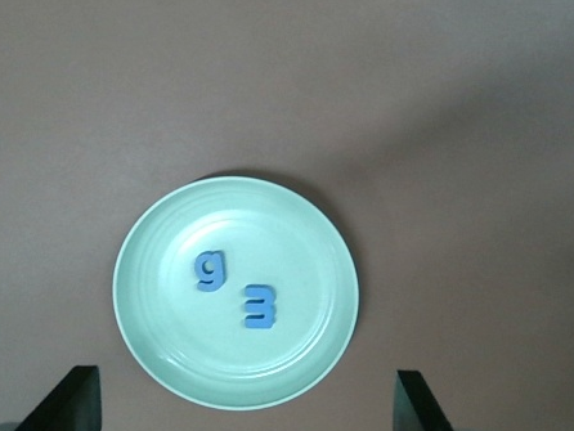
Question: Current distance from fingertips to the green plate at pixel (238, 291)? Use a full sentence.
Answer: Right now, the green plate at pixel (238, 291) is 26.4 cm from the gripper tips.

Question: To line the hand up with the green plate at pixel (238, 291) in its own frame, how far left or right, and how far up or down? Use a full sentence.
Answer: To center the green plate at pixel (238, 291) on the tool axis, the gripper moves 2.6 cm to the left and 3.4 cm down.

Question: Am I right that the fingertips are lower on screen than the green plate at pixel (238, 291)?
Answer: Yes.

